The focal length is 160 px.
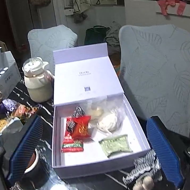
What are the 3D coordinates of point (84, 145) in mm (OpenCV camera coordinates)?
(-27, 139, 430)

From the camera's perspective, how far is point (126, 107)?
0.489 meters

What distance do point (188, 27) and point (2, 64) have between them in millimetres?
1530

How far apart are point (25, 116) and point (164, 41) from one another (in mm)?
614

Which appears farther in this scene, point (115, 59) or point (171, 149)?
point (115, 59)

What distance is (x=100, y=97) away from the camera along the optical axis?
1.659 feet

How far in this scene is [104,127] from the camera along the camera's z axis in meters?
0.458

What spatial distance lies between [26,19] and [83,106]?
3.189 m

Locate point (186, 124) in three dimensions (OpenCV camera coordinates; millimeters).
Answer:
(381, 136, 599)

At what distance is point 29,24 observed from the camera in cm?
292.2

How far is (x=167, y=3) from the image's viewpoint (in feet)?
3.999

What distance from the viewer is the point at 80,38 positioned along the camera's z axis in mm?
2244

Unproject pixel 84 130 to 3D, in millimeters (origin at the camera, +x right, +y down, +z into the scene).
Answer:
(-28, 96, 431)

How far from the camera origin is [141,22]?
1583 millimetres

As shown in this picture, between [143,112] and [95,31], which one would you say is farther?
[95,31]

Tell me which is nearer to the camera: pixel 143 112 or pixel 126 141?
pixel 126 141

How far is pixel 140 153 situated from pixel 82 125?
0.173 metres

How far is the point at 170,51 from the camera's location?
60.0 centimetres

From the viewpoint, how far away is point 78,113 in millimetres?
490

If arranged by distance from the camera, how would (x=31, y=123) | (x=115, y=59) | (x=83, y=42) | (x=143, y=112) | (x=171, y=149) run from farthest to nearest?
(x=83, y=42) > (x=115, y=59) > (x=143, y=112) > (x=31, y=123) > (x=171, y=149)

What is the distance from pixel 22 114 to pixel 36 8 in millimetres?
2371

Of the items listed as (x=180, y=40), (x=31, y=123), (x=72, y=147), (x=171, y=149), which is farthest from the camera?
(x=180, y=40)

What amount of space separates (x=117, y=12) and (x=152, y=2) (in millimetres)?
789
